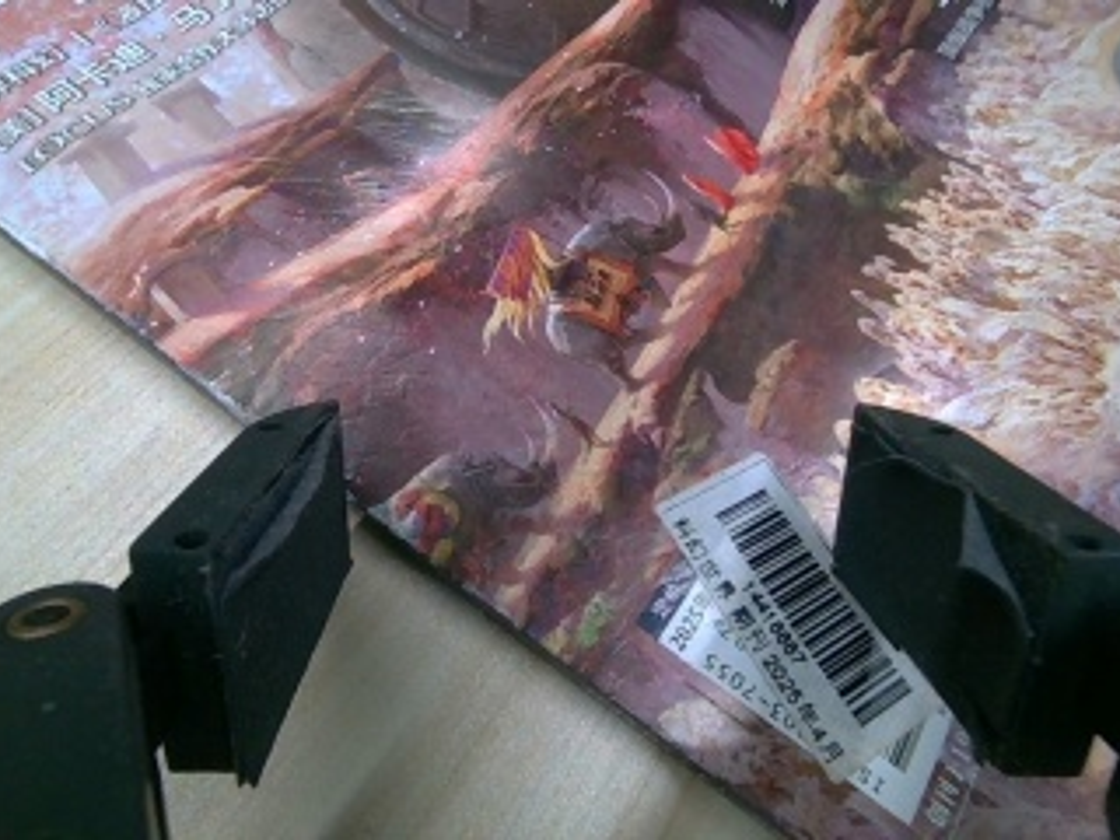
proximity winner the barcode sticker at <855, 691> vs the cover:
The barcode sticker
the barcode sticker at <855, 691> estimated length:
4.0 centimetres
